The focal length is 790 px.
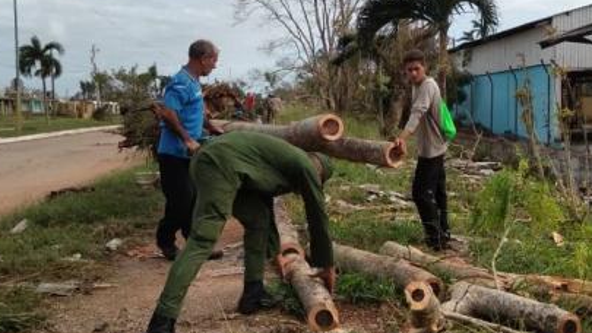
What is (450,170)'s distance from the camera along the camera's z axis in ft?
42.1

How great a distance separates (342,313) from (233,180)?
1.31m

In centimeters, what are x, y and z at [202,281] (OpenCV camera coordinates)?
(-71, 87, 615)

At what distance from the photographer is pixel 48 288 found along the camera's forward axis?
5.96 meters

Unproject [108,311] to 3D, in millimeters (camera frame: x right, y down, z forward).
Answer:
(-1238, 962, 5395)

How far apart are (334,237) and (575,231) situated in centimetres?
220

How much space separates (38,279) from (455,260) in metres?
3.23

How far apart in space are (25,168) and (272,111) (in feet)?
18.2

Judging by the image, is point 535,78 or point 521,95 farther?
point 535,78

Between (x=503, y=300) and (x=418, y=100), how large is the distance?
254 cm

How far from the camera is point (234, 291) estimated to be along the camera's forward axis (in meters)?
5.65

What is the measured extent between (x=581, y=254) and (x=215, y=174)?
294cm

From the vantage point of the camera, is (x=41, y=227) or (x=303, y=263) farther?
(x=41, y=227)

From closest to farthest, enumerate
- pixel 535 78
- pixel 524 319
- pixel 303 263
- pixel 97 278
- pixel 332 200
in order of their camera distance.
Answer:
pixel 524 319
pixel 303 263
pixel 97 278
pixel 332 200
pixel 535 78

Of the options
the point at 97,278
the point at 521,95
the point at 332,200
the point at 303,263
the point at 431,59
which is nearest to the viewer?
the point at 303,263

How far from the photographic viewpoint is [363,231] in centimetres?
741

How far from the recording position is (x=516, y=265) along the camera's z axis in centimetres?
598

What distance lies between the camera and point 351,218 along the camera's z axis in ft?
27.6

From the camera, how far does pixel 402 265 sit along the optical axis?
17.4 ft

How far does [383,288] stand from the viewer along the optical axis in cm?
518

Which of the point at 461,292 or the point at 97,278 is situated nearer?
the point at 461,292

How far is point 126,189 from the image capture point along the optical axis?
38.0 ft

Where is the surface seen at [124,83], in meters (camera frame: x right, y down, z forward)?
(-3.14, -1.52, 14.73)
